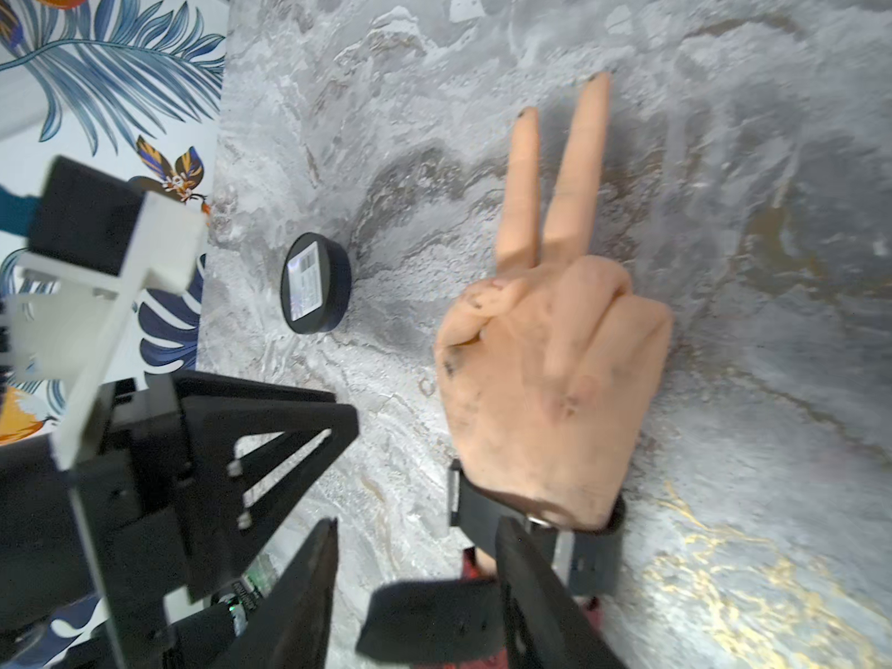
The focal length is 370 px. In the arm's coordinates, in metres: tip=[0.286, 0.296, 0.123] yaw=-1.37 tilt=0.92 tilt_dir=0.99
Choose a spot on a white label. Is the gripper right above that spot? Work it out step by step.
White label: at (303, 266)
Going straight down, the gripper lands at: (529, 492)
Gap right in the picture ≈ -0.218 m
Gap up in the picture ≈ 0.128 m
Picture right, in the arm's axes = (cos(yaw), sin(yaw)) = (cos(-1.37), sin(-1.37)) = (0.199, -0.980)
Picture up, in the arm's axes = (-sin(yaw), cos(yaw)) = (0.980, 0.199)
Move = gap right * picture right + gap up * picture up = -0.218 * (0.199, -0.980) + 0.128 * (0.980, 0.199) = (0.082, 0.239) m
Goal = tip + move = (0.286, 0.296) + (0.082, 0.239) = (0.368, 0.535) m
Distance to move = sqrt(0.082^2 + 0.239^2) = 0.253 m
Lined up (within 0.02 m)? 0.253 >= 0.02, so no
